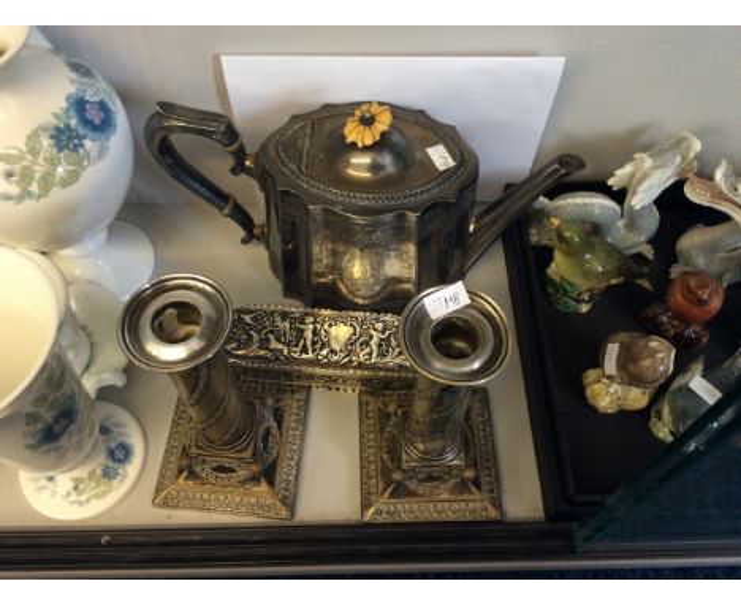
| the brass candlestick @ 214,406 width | 0.082 metres. |
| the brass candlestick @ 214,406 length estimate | 0.155 metres. |
